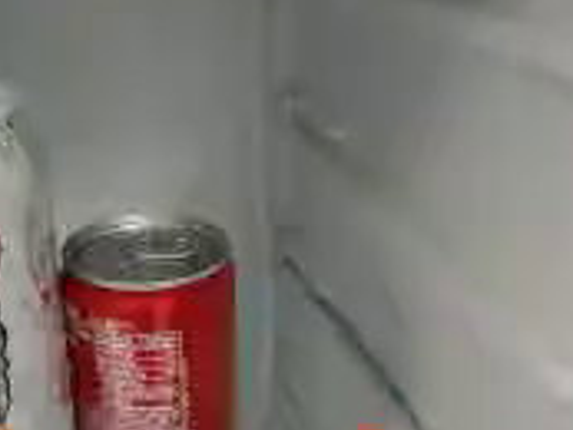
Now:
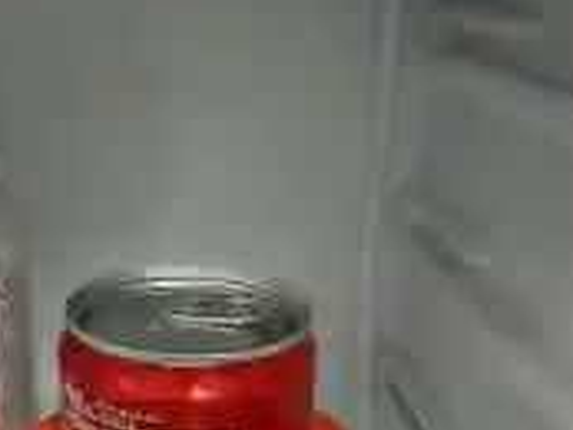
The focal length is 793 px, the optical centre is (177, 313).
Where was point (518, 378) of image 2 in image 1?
[374, 225]
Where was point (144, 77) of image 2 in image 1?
[43, 0]
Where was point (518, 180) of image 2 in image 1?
[361, 61]
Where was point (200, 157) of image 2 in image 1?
[101, 69]
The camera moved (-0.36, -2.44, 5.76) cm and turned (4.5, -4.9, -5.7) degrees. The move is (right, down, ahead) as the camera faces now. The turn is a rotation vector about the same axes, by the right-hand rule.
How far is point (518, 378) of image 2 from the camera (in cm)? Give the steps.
Same point in image 1: (374, 225)
Lens distortion: small
Corrected for the turn = (374, 225) rotated by (-4.5, 4.9, 5.7) degrees = (451, 310)
Disparity in y = 310 - 378 = -68 px
Pixels from centre = 310 - 313 = -3 px
Depth = (focal length * move down - pixels from centre * move ahead) / disparity = (793 * (-2.44) - (-3) * 5.76) / (-68) = (-1934.92 - (-17.28)) / (-68) = -1917.64 / (-68) = 28.2 cm
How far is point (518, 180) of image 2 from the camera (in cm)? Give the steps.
Same point in image 1: (361, 61)
Lens distortion: small
Corrected for the turn = (361, 61) rotated by (-4.5, 4.9, 5.7) degrees = (451, 145)
Disparity in x = 451 - 518 = -67 px
Pixels from centre = 451 - 177 = 274 px
Depth = (focal length * move right - pixels from centre * move ahead) / disparity = (793 * (-0.36) - 274 * 5.76) / (-67) = (-285.48 - 1578.24) / (-67) = -1863.72 / (-67) = 27.8 cm
